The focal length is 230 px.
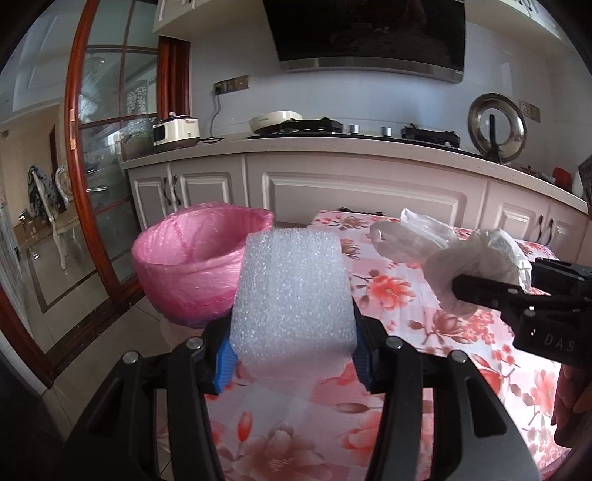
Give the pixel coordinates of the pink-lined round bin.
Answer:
(200, 259)

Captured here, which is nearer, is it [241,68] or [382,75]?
[382,75]

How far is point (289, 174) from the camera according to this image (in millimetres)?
668

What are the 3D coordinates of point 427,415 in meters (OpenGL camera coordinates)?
(0.126, -0.164, -0.142)

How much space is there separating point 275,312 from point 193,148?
0.803 m

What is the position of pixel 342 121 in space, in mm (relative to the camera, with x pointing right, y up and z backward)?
(242, 620, -1032)

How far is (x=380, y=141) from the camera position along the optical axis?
508 mm

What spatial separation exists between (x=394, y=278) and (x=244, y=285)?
309 mm

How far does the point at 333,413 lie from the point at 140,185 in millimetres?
1200

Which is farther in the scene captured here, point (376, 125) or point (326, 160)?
point (376, 125)

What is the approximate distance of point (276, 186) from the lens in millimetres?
695

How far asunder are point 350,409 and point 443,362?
148mm

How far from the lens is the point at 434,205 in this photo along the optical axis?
1.796ft

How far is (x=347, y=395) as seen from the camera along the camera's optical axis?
0.181m

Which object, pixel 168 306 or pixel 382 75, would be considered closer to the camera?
pixel 168 306

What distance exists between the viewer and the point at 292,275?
0.100 meters

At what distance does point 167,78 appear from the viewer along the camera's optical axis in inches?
41.81

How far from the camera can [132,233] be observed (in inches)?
46.83
